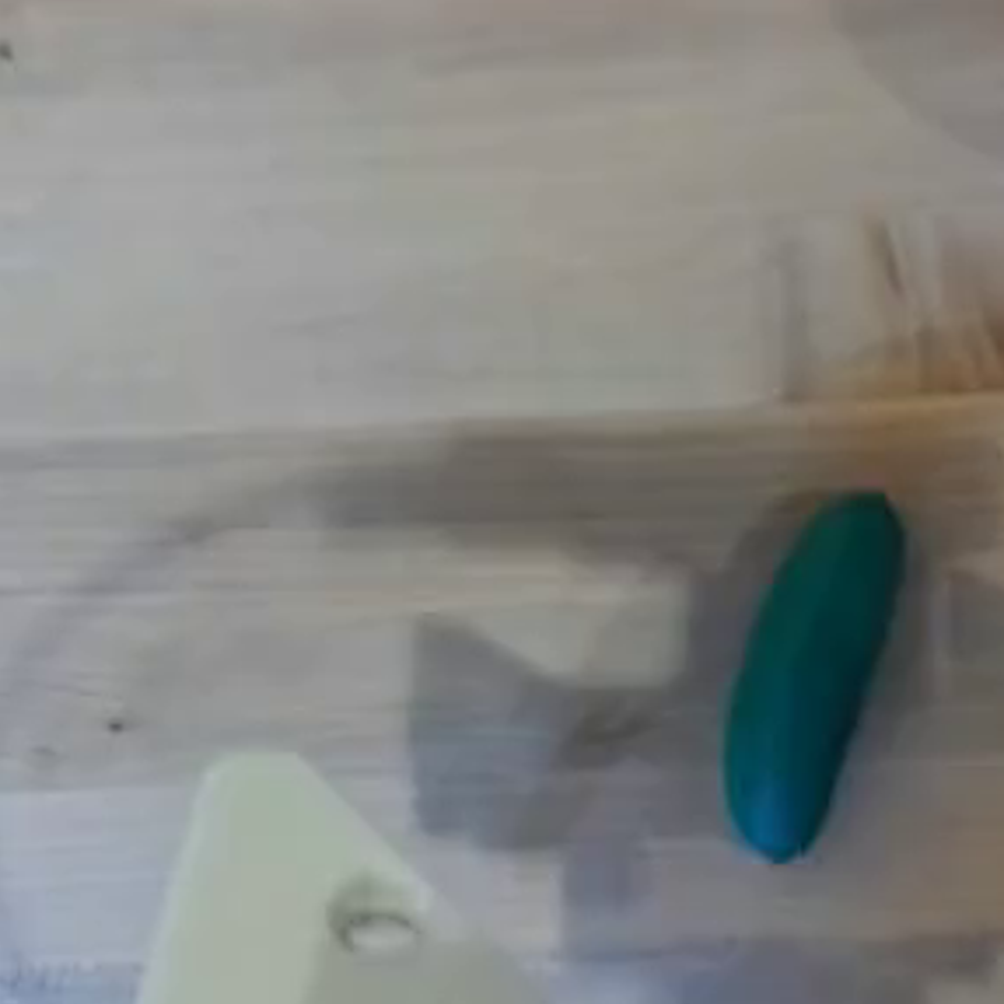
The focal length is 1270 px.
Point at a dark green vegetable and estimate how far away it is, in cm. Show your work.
Pixel: (809, 669)
Edge pixels: (742, 840), (874, 489)
Size in the image = √((874 - 742)² + (840 - 489)²) = 375 px
Actual size ≈ 8.9 cm
Distance from the camera = focal length × actual size / size in the image = 1270 × 8.9 / 375 = 30.1 cm
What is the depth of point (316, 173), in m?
0.332
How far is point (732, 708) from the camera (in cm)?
30.5
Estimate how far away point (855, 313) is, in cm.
32.4
